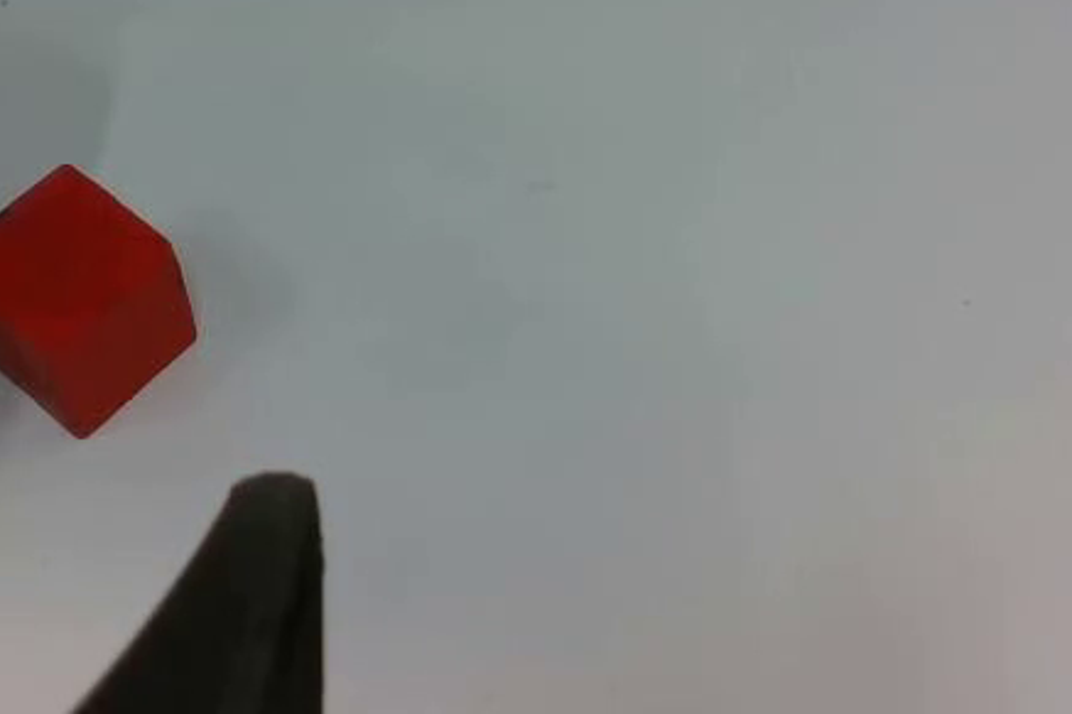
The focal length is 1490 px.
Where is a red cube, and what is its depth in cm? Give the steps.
Pixel: (69, 290)
Edge pixels: (1, 212), (148, 380)
Size in the image = √((148 - 1)² + (380 - 212)²) = 223 px
Actual size ≈ 6.6 cm
Distance from the camera = focal length × actual size / size in the image = 1490 × 6.6 / 223 = 44.1 cm
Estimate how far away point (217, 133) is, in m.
0.514
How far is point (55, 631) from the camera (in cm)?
40.2
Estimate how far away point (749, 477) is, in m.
0.421
